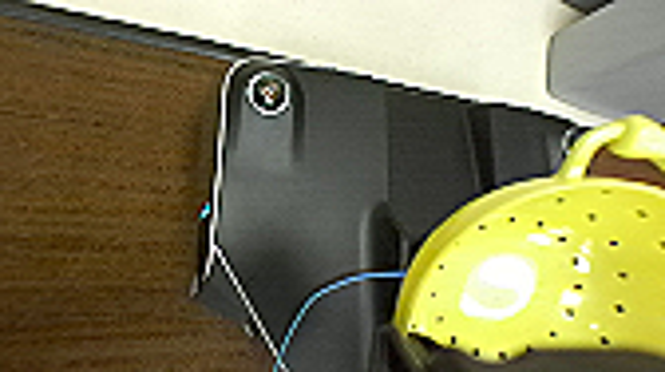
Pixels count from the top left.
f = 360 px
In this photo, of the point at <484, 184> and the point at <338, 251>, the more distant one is the point at <484, 184>.
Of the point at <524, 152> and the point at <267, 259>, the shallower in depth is the point at <267, 259>.
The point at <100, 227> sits 59 centimeters from the camera.
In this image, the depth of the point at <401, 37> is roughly 86 centimeters.
